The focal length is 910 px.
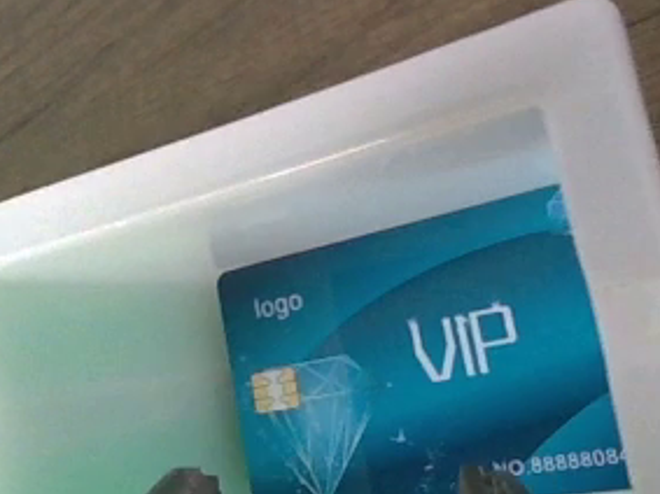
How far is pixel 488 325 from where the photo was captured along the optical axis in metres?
0.17

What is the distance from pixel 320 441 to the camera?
0.608 feet

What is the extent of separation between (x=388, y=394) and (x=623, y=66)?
0.10 m

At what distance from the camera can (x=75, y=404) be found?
0.17 metres

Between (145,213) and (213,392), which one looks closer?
(145,213)

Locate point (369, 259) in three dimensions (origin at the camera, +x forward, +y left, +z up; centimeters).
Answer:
(18.0, -0.8, -0.2)

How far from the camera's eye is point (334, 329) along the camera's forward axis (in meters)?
0.18

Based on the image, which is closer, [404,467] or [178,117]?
[404,467]

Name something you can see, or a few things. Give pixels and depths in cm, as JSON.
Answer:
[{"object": "white bin", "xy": [654, 222], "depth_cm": 9.7}, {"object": "blue VIP card", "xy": [434, 371], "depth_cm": 17.4}]

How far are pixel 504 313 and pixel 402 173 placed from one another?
0.06 meters

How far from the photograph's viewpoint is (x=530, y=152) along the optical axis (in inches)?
4.36

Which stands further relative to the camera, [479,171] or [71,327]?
[71,327]

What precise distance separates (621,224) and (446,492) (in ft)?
0.29

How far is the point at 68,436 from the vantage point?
0.540 feet

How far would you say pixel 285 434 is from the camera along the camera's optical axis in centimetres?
18.9

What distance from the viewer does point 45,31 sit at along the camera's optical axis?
0.819ft

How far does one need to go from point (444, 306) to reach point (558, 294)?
0.071 feet

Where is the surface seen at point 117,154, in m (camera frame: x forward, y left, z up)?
(0.235, 0.055, 0.024)
